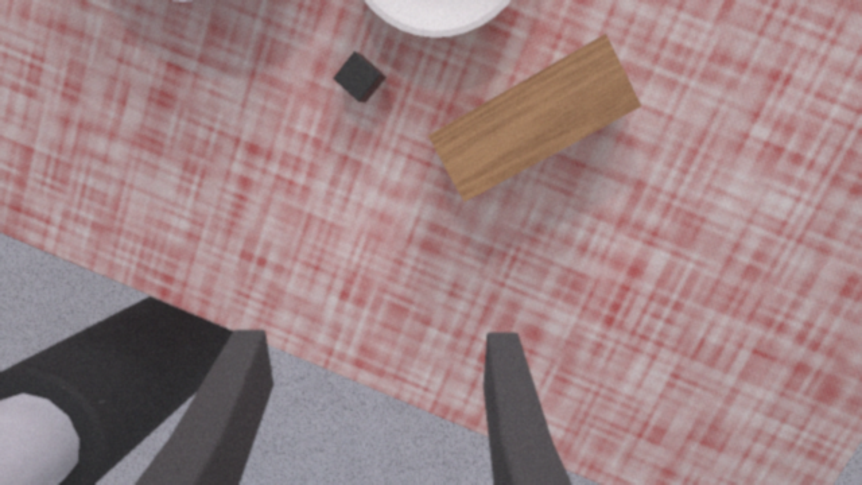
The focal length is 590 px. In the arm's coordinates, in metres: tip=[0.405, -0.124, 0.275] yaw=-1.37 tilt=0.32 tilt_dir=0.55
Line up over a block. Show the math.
Block: pixel (535, 119)
Where the gripper would land: (454, 206)
Gap right in the picture ≈ 0.038 m
Gap up in the picture ≈ 0.046 m
Picture right, in the arm's axes = (cos(yaw), sin(yaw)) = (cos(-1.37), sin(-1.37)) = (0.199, -0.980)
Picture up, in the arm's axes = (-sin(yaw), cos(yaw)) = (0.980, 0.199)
Move = gap right × picture right + gap up × picture up = 0.038 × (0.199, -0.980) + 0.046 × (0.980, 0.199) = (0.053, -0.028) m
Target = tip + move = (0.405, -0.124) + (0.053, -0.028) = (0.458, -0.152) m
Length of the move = √(0.053² + (-0.028)²) = 0.060 m
Lined up before the move (within 0.02 m)? 0.060 ≥ 0.02, so no
